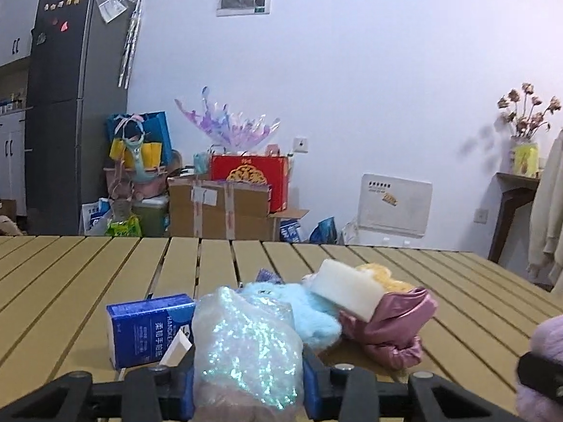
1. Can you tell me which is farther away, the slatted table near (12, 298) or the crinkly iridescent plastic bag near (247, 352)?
The slatted table is deeper.
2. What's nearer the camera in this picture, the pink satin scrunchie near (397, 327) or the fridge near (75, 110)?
The nearer one is the pink satin scrunchie.
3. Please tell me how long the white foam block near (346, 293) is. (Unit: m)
It comes to about 0.060 meters.
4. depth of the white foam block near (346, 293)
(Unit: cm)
Roughly 28.6 centimeters.
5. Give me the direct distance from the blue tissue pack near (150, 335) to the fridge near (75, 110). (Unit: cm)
About 208.8 centimeters apart.
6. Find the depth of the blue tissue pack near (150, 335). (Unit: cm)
29.1 centimeters from the camera.
